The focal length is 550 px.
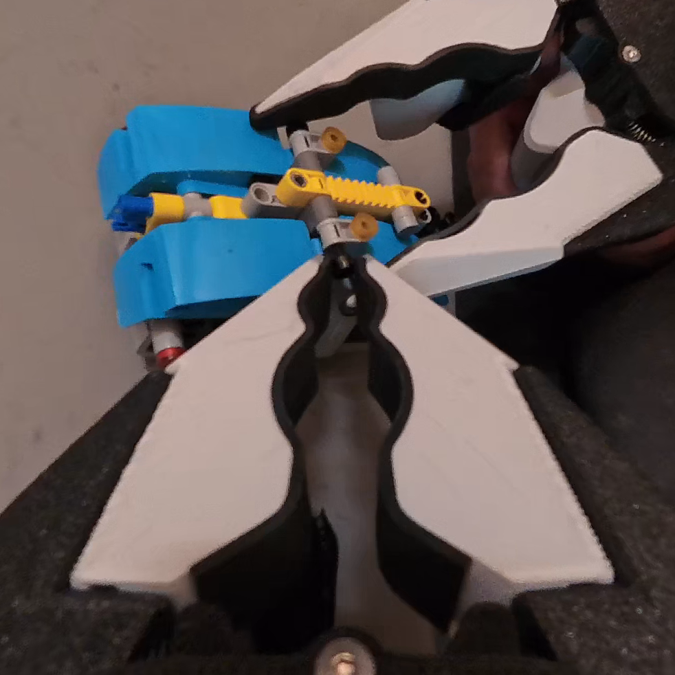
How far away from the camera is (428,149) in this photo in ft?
1.065

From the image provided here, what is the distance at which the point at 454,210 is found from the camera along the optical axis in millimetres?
308

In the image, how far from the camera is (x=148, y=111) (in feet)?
0.509

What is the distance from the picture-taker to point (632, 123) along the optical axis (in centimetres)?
16.6

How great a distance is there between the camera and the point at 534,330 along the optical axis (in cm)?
26.8

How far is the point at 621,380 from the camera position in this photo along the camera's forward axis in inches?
9.54

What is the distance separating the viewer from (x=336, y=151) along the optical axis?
0.558 feet

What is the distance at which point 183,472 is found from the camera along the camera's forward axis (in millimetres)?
78

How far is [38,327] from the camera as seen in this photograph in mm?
165
